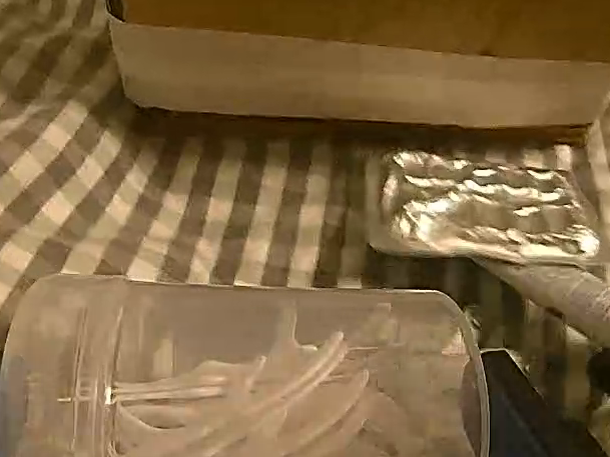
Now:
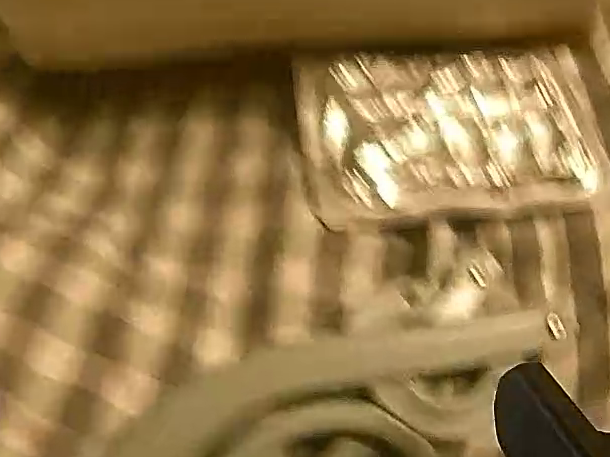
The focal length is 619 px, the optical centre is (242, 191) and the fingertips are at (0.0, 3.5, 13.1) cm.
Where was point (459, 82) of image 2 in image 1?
[486, 164]
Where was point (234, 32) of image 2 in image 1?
[318, 104]
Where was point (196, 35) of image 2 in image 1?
[287, 103]
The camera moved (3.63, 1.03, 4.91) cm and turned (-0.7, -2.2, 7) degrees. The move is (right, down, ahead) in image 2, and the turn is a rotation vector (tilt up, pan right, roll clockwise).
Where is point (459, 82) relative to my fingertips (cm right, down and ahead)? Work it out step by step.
Same point in image 1: (486, 164)
Lens distortion: too large to triangulate
Estimated depth ≈ 19.5 cm
Right of the camera ≈ 7.2 cm
Down from the camera ≈ -3.6 cm
Offset = (right, down, depth) - fingertips = (7.2, -3.6, 19.5) - (0.0, 3.5, 13.1) = (7.2, -7.1, 6.4) cm
Between the fingers? no
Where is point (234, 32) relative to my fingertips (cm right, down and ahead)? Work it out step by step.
Same point in image 1: (318, 104)
Lens distortion: small
With the camera's turn undone = (318, 104) rotated by (0.7, 2.2, -7) degrees = (331, 86)
Shift in x = 331 - 234 = 97 px
Pixels from centre = 331 - 242 = 89 px
Depth = (focal length · move right - pixels from centre · move ahead) / shift = (619 · 3.63 - 89 · 4.91) / 97 = (2246.97 - 436.99) / 97 = 1809.98 / 97 = 18.7 cm
Right of the camera = (x - centre x) · depth / focal length = (234 - 242) · 18.7 / 619 = -0.2 cm
Down from the camera = (y - centre y) · depth / focal length = (32 - 191) · 18.7 / 619 = -4.8 cm
Offset = (right, down, depth) - fingertips = (-0.2, -4.8, 18.7) - (0.0, 3.5, 13.1) = (-0.2, -8.3, 5.6) cm
Between the fingers? no
